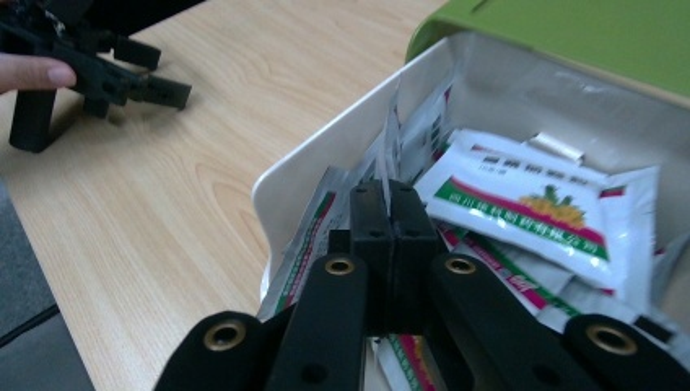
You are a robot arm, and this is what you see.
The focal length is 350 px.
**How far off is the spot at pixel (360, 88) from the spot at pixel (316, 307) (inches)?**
11.6 in.

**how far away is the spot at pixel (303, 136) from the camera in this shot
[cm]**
30.0 cm.

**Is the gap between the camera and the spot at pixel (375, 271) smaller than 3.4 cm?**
No.

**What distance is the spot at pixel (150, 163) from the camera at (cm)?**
29.6 cm.

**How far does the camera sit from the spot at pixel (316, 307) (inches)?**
2.5 in.

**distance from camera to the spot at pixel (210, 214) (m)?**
0.261 m.

